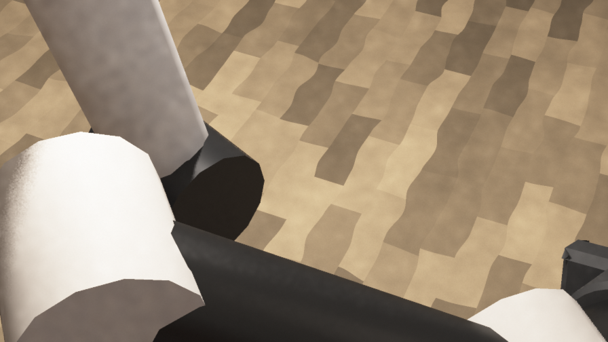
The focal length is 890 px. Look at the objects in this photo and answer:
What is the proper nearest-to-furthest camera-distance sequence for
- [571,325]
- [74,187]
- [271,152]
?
1. [74,187]
2. [571,325]
3. [271,152]

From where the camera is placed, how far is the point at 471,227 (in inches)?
30.44

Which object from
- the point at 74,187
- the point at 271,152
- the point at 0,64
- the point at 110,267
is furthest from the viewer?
the point at 0,64

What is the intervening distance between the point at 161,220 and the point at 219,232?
0.789 ft

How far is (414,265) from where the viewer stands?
0.74m

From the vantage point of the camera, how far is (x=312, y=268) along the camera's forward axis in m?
0.34

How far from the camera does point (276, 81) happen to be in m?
0.92

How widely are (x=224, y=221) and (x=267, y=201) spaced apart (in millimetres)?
225

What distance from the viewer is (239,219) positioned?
0.58m

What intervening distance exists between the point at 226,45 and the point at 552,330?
668mm

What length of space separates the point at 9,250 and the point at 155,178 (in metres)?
0.06

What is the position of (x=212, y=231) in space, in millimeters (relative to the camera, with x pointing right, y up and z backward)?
(-58, -38, -563)

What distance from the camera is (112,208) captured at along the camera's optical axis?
31.8 centimetres

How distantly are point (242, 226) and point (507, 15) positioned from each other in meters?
0.55

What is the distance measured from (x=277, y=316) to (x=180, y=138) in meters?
0.21

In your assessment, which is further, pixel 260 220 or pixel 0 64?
pixel 0 64

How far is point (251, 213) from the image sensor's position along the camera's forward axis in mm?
584

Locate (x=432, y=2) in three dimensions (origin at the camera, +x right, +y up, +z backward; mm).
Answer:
(148, 194, -1028)

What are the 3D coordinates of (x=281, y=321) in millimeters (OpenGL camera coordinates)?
(-8, -54, -321)

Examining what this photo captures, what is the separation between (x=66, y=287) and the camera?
11.49 inches

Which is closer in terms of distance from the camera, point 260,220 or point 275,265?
point 275,265

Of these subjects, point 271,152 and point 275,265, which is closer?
point 275,265

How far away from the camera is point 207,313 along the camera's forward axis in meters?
0.32
